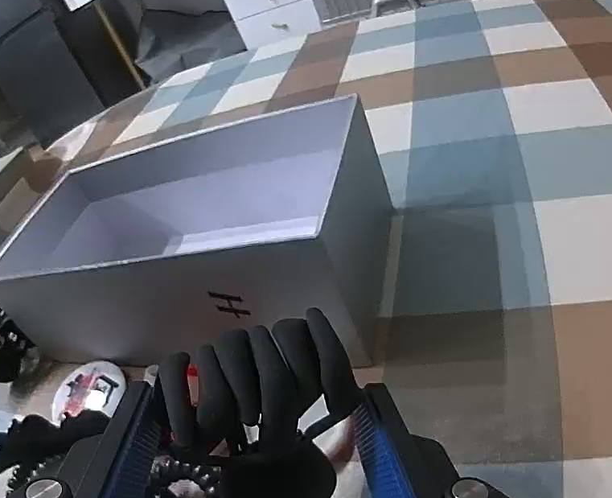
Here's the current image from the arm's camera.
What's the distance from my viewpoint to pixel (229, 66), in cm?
It's roughly 54.6cm from the lens.
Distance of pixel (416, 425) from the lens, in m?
0.155m from the camera.
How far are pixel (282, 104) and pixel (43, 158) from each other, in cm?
Approximately 29.6cm.
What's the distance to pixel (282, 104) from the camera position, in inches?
Close to 15.7in.
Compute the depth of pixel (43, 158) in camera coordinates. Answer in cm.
Depth: 49.9cm.
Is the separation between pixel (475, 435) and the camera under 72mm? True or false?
False
